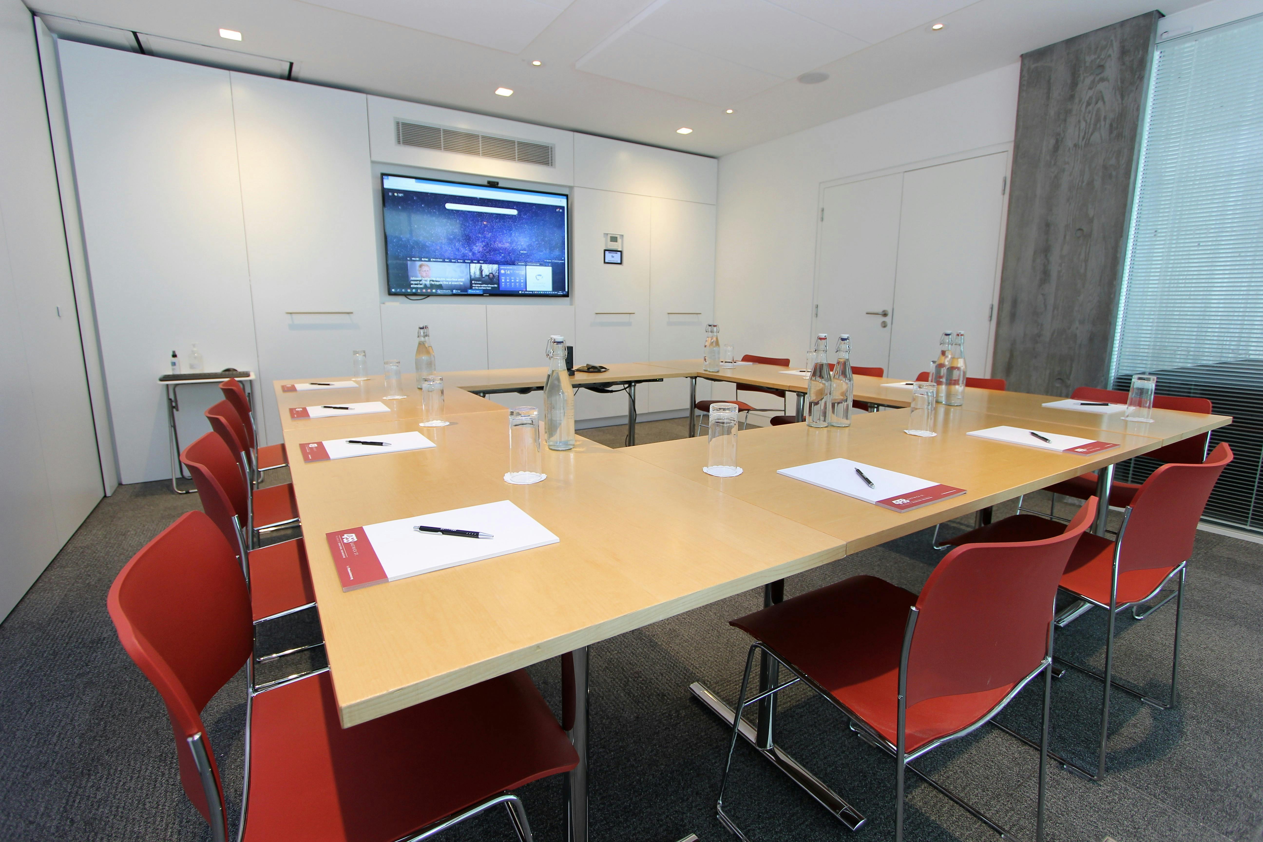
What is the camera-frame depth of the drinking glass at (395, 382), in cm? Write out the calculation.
Edge pixels: (395, 359), (395, 399)
Actual span across the line of sight: about 18.4 cm
Span in pixels = 399 - 359 = 40 px
Focal length: about 580 px
Distance from the camera = focal length * actual span / span in pixels = 580 * 18.4 / 40 = 266.8 cm
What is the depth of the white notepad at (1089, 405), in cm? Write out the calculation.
Edge pixels: (1046, 403), (1122, 411)
Actual span across the line of sight: about 33.5 cm
Span in pixels = sqrt((1122 - 1046)^2 + (411 - 403)^2) = 76 px
Distance from the camera = focal length * actual span / span in pixels = 580 * 33.5 / 76 = 255.7 cm
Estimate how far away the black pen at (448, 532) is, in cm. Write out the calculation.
Edge pixels: (413, 528), (493, 536)
Actual span across the line of sight: about 14.8 cm
Span in pixels = sqrt((493 - 413)^2 + (536 - 528)^2) = 80 px
Distance from the camera = focal length * actual span / span in pixels = 580 * 14.8 / 80 = 107.3 cm
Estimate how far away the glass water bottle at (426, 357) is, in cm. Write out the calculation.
Edge pixels: (422, 325), (421, 389)
Actual span across the line of sight: about 34.2 cm
Span in pixels = sqrt((422 - 421)^2 + (389 - 325)^2) = 64 px
Distance from the camera = focal length * actual span / span in pixels = 580 * 34.2 / 64 = 309.9 cm
